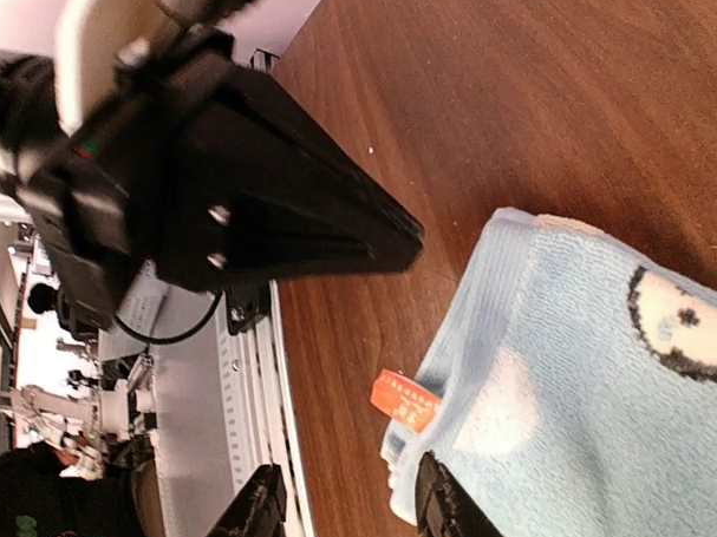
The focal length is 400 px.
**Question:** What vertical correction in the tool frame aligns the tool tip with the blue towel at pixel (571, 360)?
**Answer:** Up: 0.8 inches

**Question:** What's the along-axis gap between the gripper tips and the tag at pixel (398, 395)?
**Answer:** 2.2 inches

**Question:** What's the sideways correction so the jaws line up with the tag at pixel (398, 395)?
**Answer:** Right: 0.8 inches

